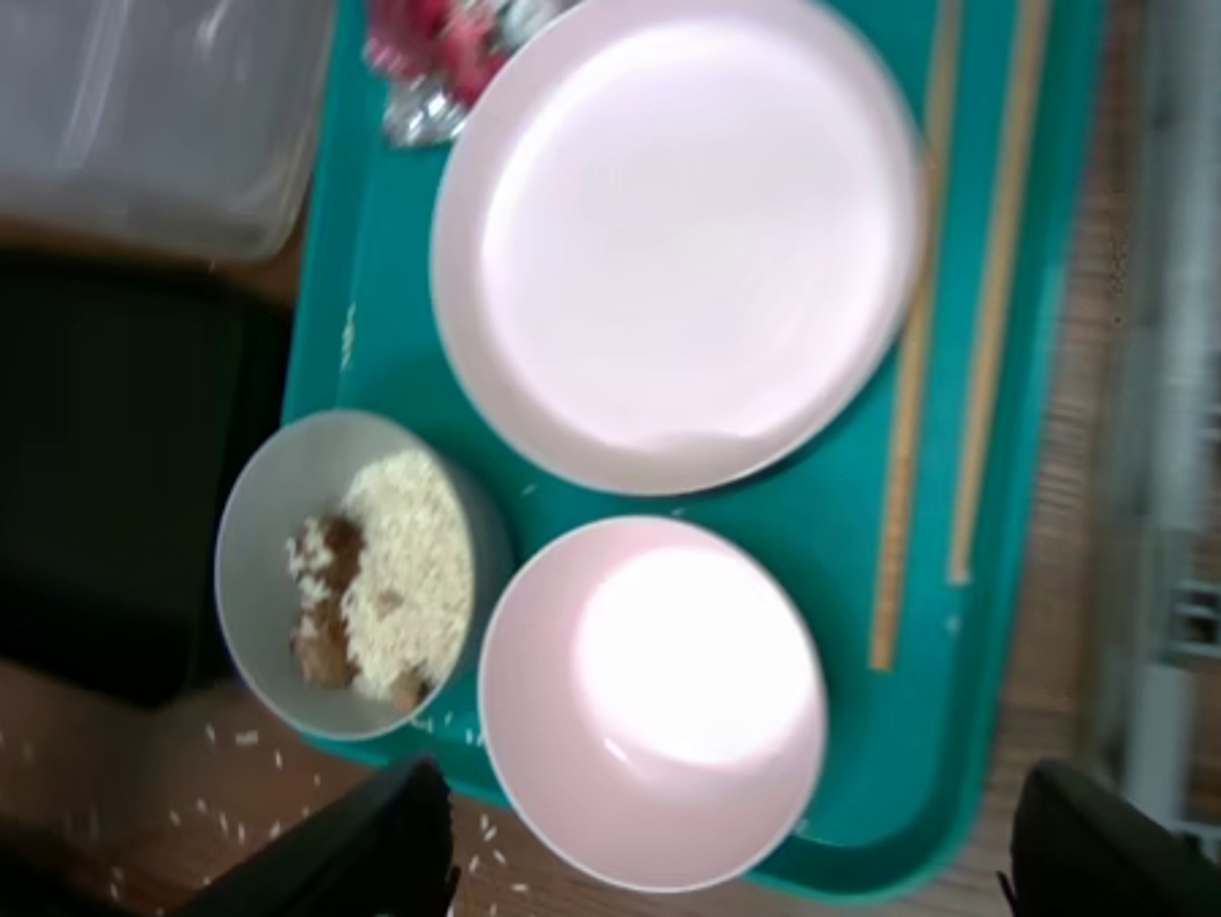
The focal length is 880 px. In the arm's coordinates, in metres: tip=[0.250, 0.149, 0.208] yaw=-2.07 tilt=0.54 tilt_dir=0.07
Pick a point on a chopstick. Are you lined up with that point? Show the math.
Chopstick: pixel (961, 552)
Going straight down, the gripper lands at: (924, 594)
Error right in the image ≈ 0.012 m
Error up in the image ≈ 0.015 m
Image right, in the arm's axes = (cos(yaw), sin(yaw)) = (cos(-2.07), sin(-2.07)) = (-0.479, -0.878)
Image up, in the arm's axes = (-sin(yaw), cos(yaw)) = (0.878, -0.479)
Move = error right * image right + error up * image up = 0.012 * (-0.479, -0.878) + 0.015 * (0.878, -0.479) = (0.007, -0.018) m
Target = tip + move = (0.250, 0.149) + (0.007, -0.018) = (0.257, 0.131) m
Distance to move = sqrt(0.007^2 + (-0.018)^2) = 0.019 m
Lined up (within 0.02 m)? 0.019 < 0.02, so yes
